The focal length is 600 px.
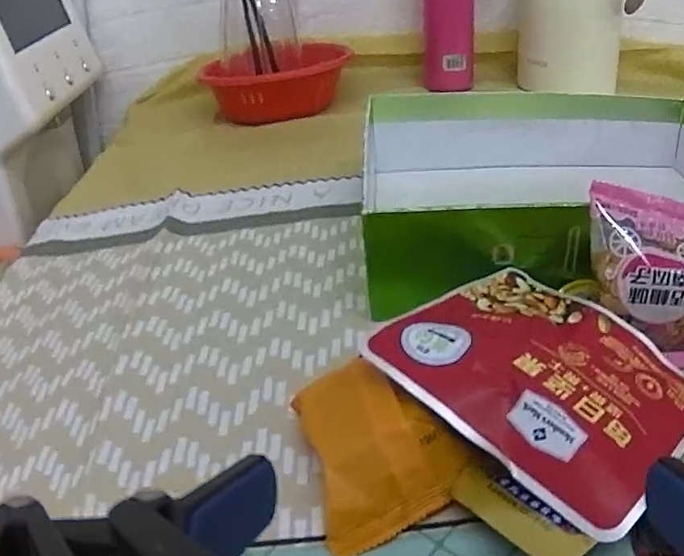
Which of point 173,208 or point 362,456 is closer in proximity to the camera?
point 362,456

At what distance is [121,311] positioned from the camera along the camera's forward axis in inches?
15.01

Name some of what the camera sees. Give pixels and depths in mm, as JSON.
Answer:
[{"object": "pink packet", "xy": [655, 256], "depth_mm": 269}, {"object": "pink bottle", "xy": [448, 14], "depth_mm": 684}, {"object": "orange bowl", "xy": [274, 82], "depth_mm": 625}, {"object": "orange packet", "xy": [371, 451], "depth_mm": 228}, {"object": "red nut bag", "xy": [533, 402], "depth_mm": 218}, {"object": "table", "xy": [129, 345], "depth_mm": 349}]

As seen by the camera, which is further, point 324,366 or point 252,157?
point 252,157

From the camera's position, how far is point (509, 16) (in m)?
0.752

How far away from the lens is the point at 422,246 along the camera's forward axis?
1.032ft

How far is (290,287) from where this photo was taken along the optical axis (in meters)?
0.381

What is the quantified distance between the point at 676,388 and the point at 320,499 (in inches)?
6.62

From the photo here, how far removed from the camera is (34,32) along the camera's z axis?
60.7cm

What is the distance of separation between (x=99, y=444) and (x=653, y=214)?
0.309m

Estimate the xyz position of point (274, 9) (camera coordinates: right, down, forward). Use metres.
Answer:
(-0.090, -0.307, 0.646)

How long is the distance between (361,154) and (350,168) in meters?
0.035

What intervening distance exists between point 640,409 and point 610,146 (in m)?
0.331

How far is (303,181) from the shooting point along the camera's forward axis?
516 millimetres

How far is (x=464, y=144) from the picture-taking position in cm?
49.4

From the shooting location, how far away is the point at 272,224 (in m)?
0.457

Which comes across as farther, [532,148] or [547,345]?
[532,148]

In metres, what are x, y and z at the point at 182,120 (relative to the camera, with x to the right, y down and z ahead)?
(-0.203, -0.192, 0.715)
